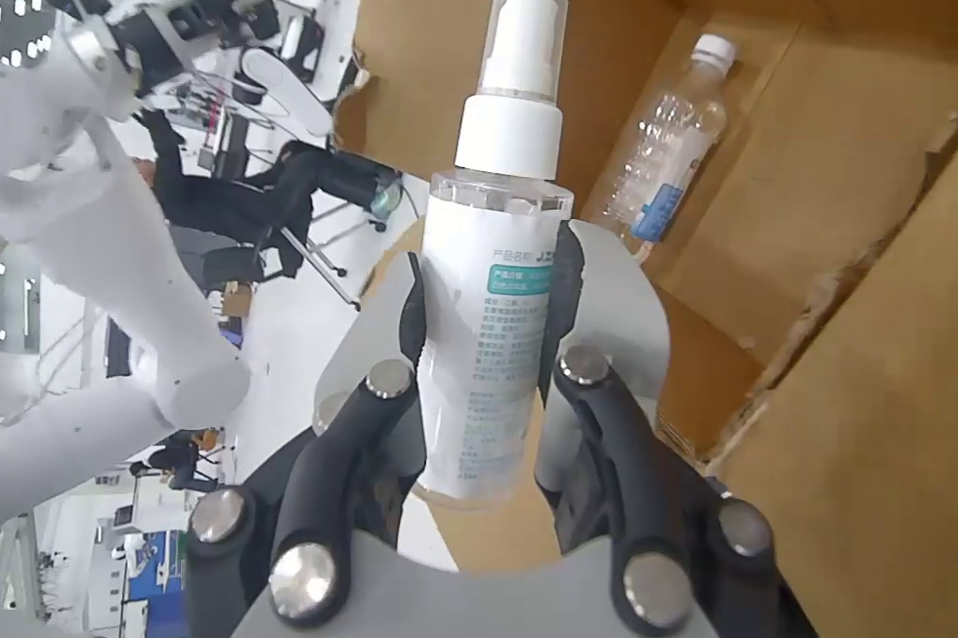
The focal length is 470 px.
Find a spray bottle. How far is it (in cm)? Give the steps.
Position in the image: (498, 211)
Edges: (424, 229), (553, 254)
Span in the image = √((553 − 424)² + (254 − 229)²) = 131 px
Physical span ≈ 3.4 cm
Depth = focal length × physical span / span in the image = 470 × 3.4 / 131 = 12.2 cm
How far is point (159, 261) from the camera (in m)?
0.426
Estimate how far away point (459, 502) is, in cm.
12.9
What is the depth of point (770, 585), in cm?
6.2
